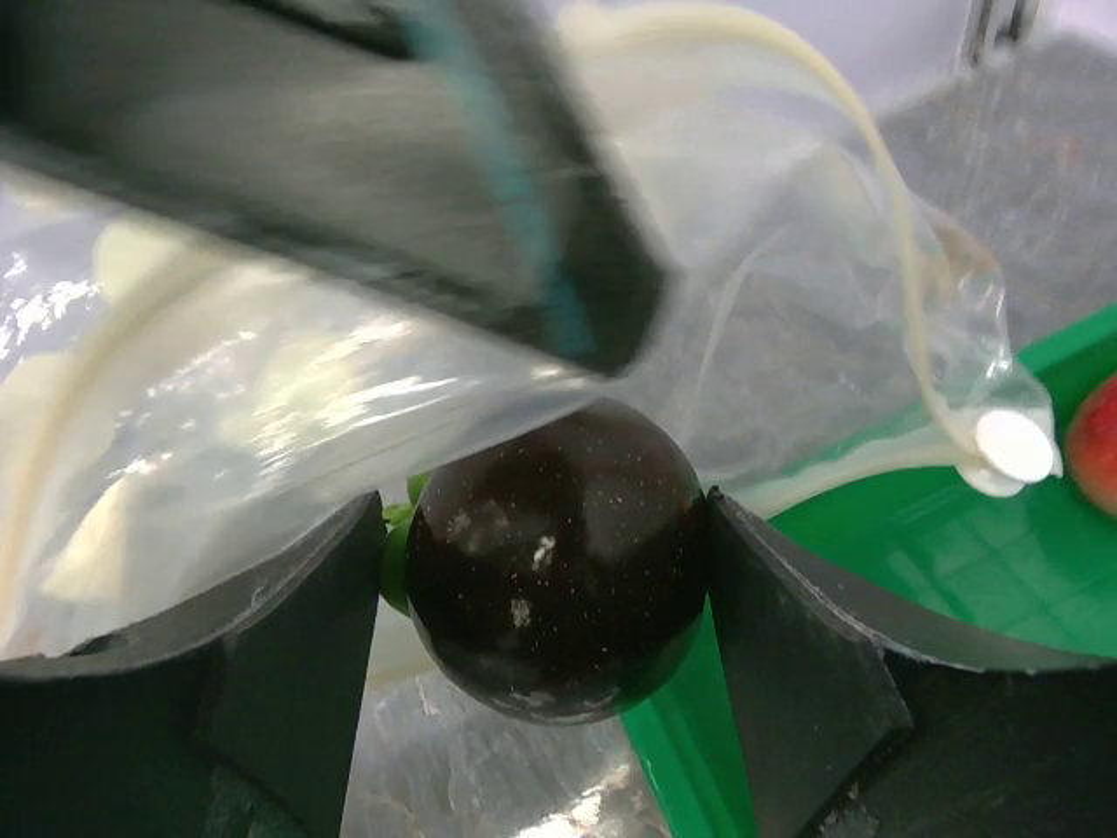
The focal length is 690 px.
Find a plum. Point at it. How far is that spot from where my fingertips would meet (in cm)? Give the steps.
Where the fingertips would meet: at (546, 516), depth ≈ 14.9 cm
Plum: at (559, 542), depth ≈ 11.5 cm
Forward = object depth - fingertip depth = 11.5 - 14.9 = -3.4 cm
Right of the fingertips ≈ 0.3 cm
Down from the fingertips ≈ 0.0 cm
Total distance = sqrt(forward^2 + right^2 + down^2) = sqrt((-3.4)^2 + 0.3^2 + 0.0^2) = 3.4 cm
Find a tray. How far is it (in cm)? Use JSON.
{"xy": [978, 559], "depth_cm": 27.0}
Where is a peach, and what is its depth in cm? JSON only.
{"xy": [1100, 446], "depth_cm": 24.4}
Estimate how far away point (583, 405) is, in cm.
13.7
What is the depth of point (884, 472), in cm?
25.8
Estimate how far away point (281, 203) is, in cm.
6.7
